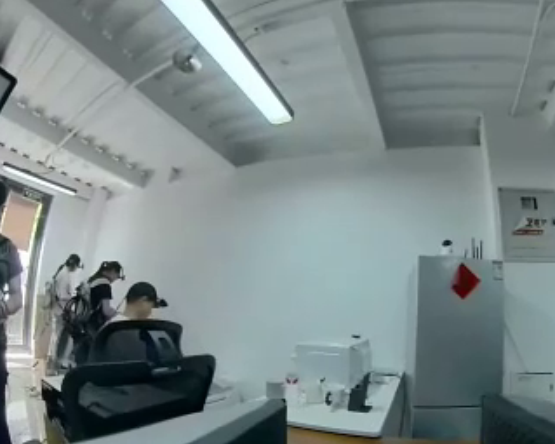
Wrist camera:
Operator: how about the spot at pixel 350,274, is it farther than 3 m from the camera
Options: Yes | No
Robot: No
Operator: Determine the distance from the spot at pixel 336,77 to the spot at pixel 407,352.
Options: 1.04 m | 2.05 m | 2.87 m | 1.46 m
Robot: 2.05 m
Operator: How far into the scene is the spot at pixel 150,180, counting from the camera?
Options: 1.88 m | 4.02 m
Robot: 4.02 m
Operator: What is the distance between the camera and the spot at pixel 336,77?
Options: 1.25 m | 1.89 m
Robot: 1.89 m
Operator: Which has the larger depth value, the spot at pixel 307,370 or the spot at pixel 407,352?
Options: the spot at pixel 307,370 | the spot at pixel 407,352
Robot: the spot at pixel 407,352
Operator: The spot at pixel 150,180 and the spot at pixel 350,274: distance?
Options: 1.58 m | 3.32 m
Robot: 3.32 m
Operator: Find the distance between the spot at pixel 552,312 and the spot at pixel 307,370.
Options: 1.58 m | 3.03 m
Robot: 1.58 m
